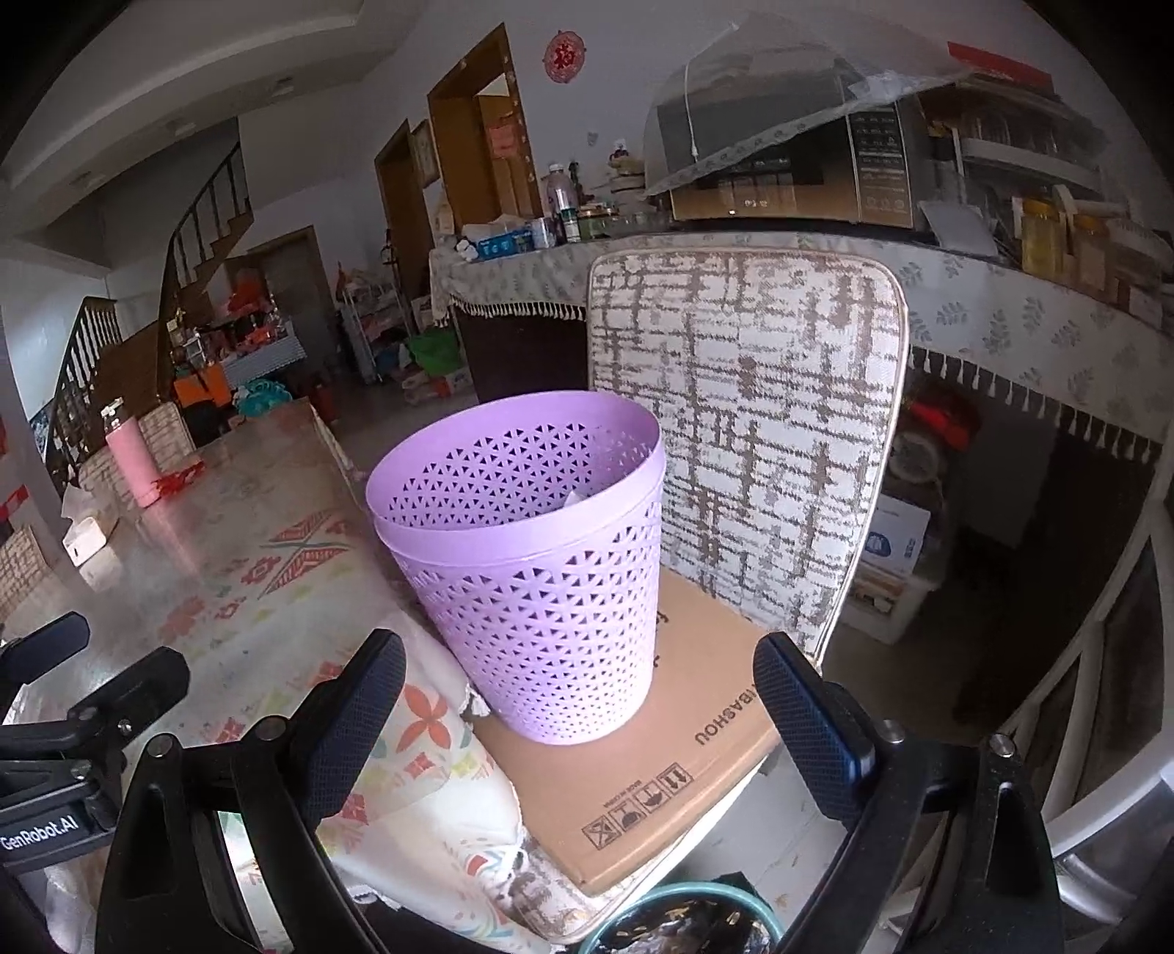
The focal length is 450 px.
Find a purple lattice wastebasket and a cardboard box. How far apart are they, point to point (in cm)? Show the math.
Purple lattice wastebasket: at (540, 591), depth ≈ 24.9 cm
Cardboard box: at (609, 803), depth ≈ 32.0 cm
Difference across the image ≈ 20.8 cm
Depth difference = 32.0 - 24.9 = 7.1 cm
Straight-line distance = sqrt(difference across the image^2 + depth difference^2) = sqrt(20.8^2 + 7.1^2) = 22.0 cm
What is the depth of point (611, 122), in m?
1.223
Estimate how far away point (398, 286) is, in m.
3.604
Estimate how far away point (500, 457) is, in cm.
41.6
